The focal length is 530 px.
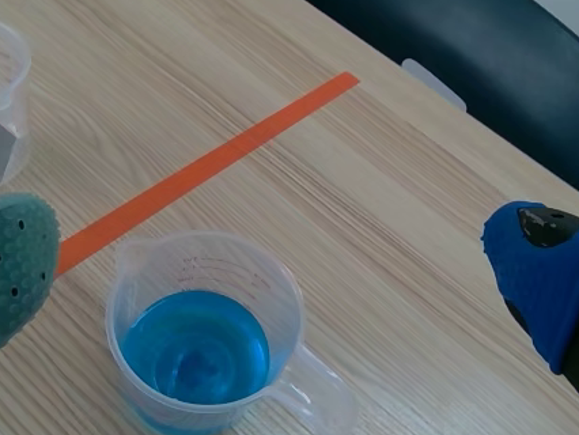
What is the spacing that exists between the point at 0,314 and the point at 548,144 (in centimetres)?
57.2

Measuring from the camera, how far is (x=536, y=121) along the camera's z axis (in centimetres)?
56.3

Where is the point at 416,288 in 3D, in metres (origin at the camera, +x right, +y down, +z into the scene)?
(0.096, 0.054, 0.398)

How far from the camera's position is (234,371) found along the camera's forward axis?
0.313m

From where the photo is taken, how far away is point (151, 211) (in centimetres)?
38.6

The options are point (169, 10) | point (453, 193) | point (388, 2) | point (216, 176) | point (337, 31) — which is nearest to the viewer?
point (216, 176)

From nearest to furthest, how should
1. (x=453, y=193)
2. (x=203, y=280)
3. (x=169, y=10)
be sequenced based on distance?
1. (x=203, y=280)
2. (x=453, y=193)
3. (x=169, y=10)

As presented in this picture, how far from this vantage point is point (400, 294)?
391 millimetres

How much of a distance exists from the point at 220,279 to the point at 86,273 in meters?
0.102

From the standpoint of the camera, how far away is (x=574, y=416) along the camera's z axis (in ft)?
1.188

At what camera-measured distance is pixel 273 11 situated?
1.876 ft

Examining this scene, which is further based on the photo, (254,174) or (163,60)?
(163,60)

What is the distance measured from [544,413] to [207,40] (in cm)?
43.0

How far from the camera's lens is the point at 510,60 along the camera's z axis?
1.887 ft

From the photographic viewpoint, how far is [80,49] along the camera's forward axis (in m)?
0.468

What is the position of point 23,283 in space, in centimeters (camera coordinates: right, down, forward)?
(-5.0, 1.2, 10.2)

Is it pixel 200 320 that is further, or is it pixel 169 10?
pixel 169 10

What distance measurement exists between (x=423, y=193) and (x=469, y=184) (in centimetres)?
5.4

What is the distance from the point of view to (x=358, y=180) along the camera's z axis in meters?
0.450

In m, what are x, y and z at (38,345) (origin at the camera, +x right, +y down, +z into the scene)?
(-0.144, 0.074, 0.315)

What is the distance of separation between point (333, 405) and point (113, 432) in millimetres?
128

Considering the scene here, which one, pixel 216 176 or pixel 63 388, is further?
pixel 216 176

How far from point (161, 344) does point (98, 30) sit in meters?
0.317
